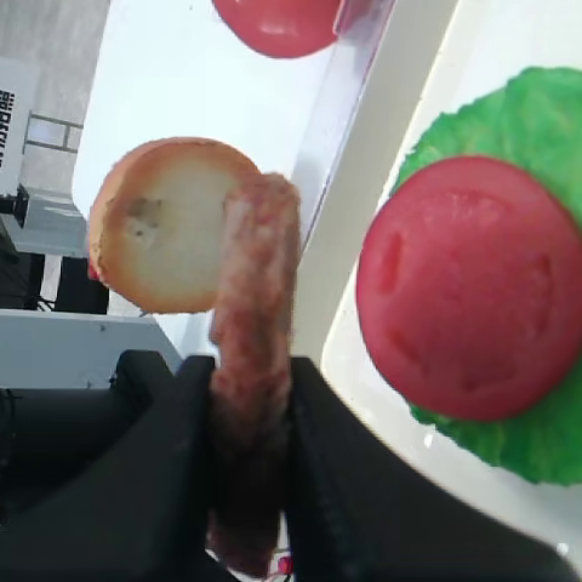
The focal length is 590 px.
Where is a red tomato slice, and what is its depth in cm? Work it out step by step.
Location: (478, 281)
Endpoints: (386, 205), (561, 380)
Size in the image = sqrt((561 - 386)^2 + (380 - 205)^2) = 247 px
Physical size: about 8.0 cm
Depth = focal length * physical size / size in the image = 590 * 8.0 / 247 = 19.1 cm
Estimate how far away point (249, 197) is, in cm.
11.0
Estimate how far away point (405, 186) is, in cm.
20.6
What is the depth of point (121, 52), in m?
0.573
